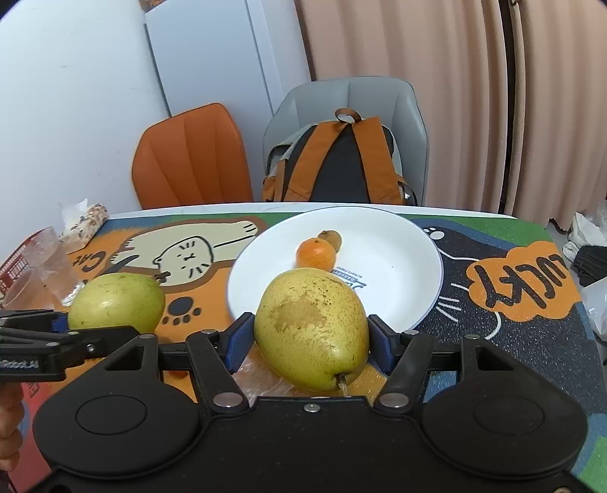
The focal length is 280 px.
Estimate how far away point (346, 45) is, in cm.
109.5
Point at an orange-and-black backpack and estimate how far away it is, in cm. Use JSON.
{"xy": [342, 163], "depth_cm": 63.2}
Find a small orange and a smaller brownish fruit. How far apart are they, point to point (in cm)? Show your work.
Small orange: at (316, 253), depth ≈ 28.7 cm
Smaller brownish fruit: at (330, 239), depth ≈ 30.8 cm
Difference across the image ≈ 2.2 cm
Depth difference = 30.8 - 28.7 = 2.1 cm
Total distance = sqrt(difference across the image^2 + depth difference^2) = sqrt(2.2^2 + 2.1^2) = 3.0 cm
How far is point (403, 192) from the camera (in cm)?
60.6
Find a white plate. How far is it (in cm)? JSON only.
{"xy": [398, 273], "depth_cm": 28.0}
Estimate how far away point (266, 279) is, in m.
0.30
